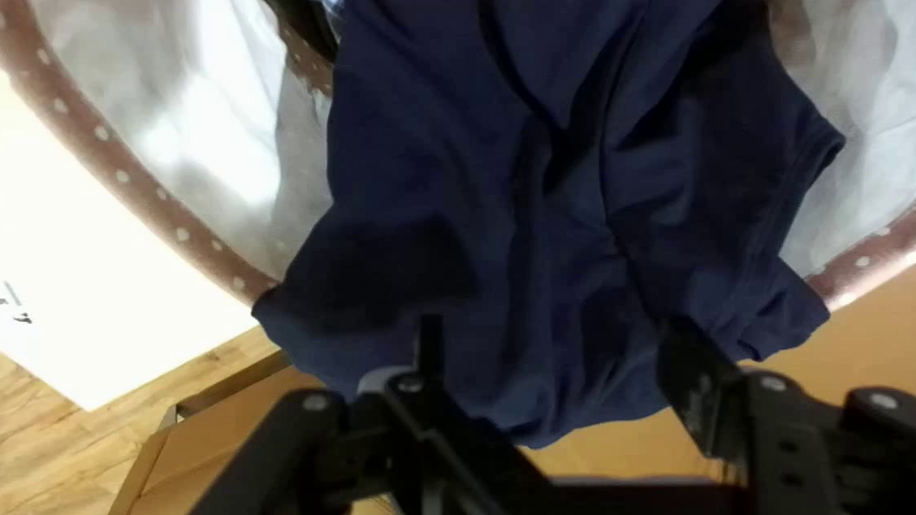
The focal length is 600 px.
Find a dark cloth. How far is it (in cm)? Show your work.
Location: (582, 143)
Edges: (318, 222), (790, 222)
Apparent size = 790 - 318 = 472 px
True size ~ 18.1 cm
Distance = focal length * true size / apparent size = 600 * 18.1 / 472 = 23.0 cm
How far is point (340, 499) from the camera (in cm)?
11.6
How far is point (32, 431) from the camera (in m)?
1.754
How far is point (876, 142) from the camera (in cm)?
24.5
